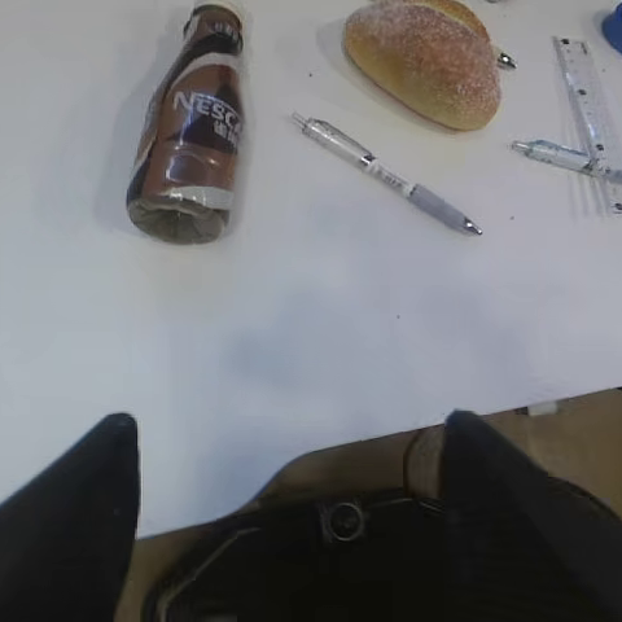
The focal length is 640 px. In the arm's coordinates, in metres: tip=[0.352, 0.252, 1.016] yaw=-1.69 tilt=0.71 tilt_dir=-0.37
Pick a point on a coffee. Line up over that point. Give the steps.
Coffee: at (189, 131)
Going straight down, the gripper lands at: (191, 484)
Error right in the picture ~ -0.014 m
Error up in the picture ~ 0.181 m
Picture right, in the arm's axes = (cos(yaw), sin(yaw)) = (cos(-1.69), sin(-1.69)) = (-0.119, -0.993)
Picture up, in the arm's axes = (-sin(yaw), cos(yaw)) = (0.993, -0.119)
Move = error right * picture right + error up * picture up = -0.014 * (-0.119, -0.993) + 0.181 * (0.993, -0.119) = (0.181, -0.008) m
Target = tip + move = (0.352, 0.252) + (0.181, -0.008) = (0.533, 0.244) m
Distance to move = sqrt(0.181**2 + (-0.008)**2) = 0.181 m
Lined up already (within 0.02 m)? 0.181 >= 0.02, so no
